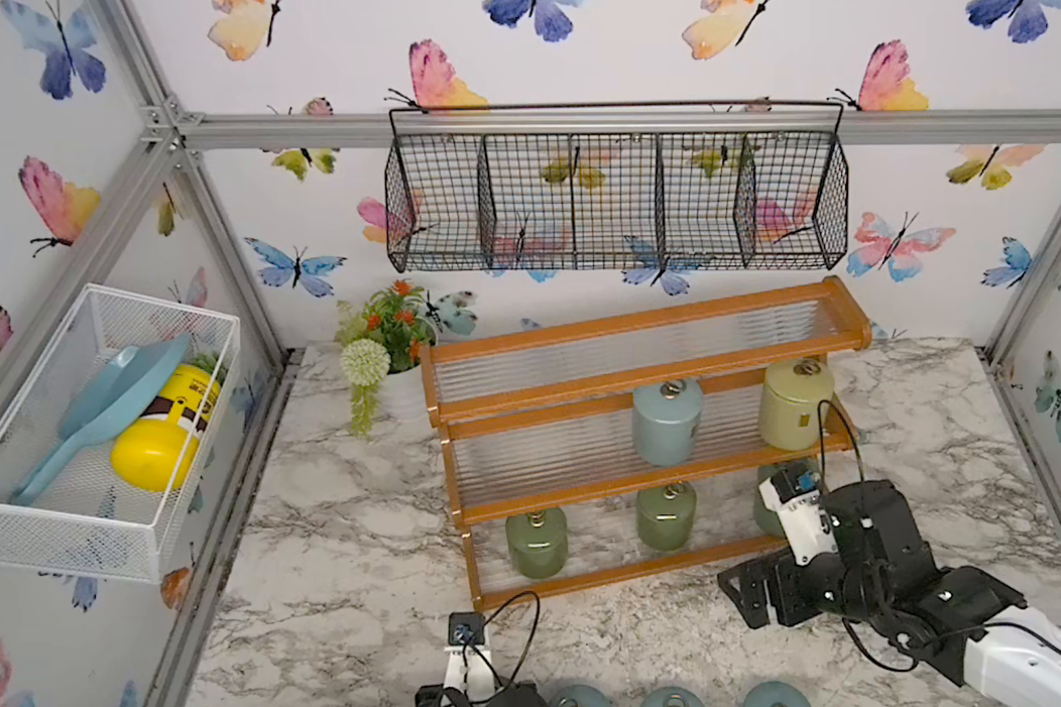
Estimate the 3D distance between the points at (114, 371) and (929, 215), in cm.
104.5
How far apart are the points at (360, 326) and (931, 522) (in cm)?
82.6
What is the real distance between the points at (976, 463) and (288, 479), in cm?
99.2
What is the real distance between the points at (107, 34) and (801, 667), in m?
1.073
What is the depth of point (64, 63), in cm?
80.4
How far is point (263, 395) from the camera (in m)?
1.245
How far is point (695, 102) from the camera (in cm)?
91.0
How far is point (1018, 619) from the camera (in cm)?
55.8
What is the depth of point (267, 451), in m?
1.128
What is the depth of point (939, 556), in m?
1.002
